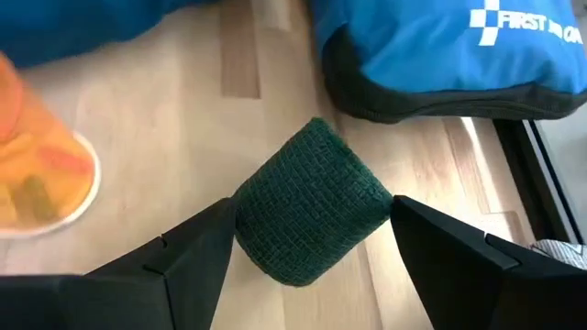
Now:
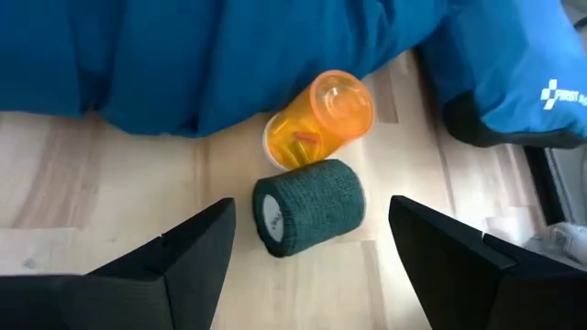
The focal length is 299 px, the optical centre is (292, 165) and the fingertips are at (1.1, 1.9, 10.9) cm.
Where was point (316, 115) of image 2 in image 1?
out of view
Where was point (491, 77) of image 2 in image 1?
[376, 0]
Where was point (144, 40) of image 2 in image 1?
out of view
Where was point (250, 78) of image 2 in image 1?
out of view
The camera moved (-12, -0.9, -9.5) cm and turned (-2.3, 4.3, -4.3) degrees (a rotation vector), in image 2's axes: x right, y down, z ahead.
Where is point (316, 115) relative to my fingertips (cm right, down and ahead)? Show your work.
Same point in image 1: out of view, so can't triangulate
Depth by eye: about 14.6 cm
Right of the camera = (x - centre x) * depth / focal length = (316 - 292) * 14.6 / 299 = 1.2 cm
Down from the camera = (y - centre y) * depth / focal length = (115 - 165) * 14.6 / 299 = -2.4 cm
Offset = (right, down, depth) - fingertips = (1.2, -2.4, 14.6) - (1.1, 1.9, 10.9) = (0.1, -4.3, 3.7) cm
If I closed now, would that point be between the fingertips? no
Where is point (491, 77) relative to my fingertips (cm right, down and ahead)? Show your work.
Same point in image 1: (376, 0)
Lens distortion: small
With the camera's turn undone = (376, 0) rotated by (2.3, -4.3, 4.3) degrees = (366, -7)
Shift in x = 366 - 491 = -125 px
Pixels from centre = 366 - 292 = 74 px
Depth = (focal length * move right - pixels from centre * move ahead) / shift = (299 * (-12) - 74 * (-9.5)) / (-125) = (-3588 - (-703)) / (-125) = -2885 / (-125) = 23.1 cm
Right of the camera: about 15.5 cm
Down from the camera: about -6.9 cm
Offset = (right, down, depth) - fingertips = (15.5, -6.9, 23.1) - (1.1, 1.9, 10.9) = (14.4, -8.8, 12.2) cm
If I closed now, would that point be between the fingertips? no
